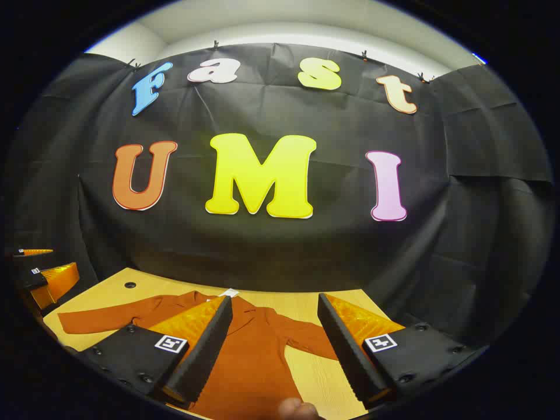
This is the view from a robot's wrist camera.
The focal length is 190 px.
- What's the camera's distance to the garment at (x=246, y=350) (cm)?
- 33.8 cm
- Estimate depth: the surface at (x=363, y=125). Use cm.
- 61.6 cm
- Given 100 cm, is the surface at (x=291, y=100) nearer the camera than that? True or false?
- true
- Estimate depth: the surface at (x=352, y=210). Use cm.
- 62.5 cm
- what is distance of the surface at (x=357, y=268) to the camera
Use cm.
- 69.1 cm
- Less than 100 cm between the lens and the surface at (x=212, y=237)? True or false?
- true
- How far is the surface at (x=253, y=331) from where the picture was taken (cm)?
- 41.5 cm
- Camera-to-surface at (x=385, y=245) range (cm)?
- 66.5 cm
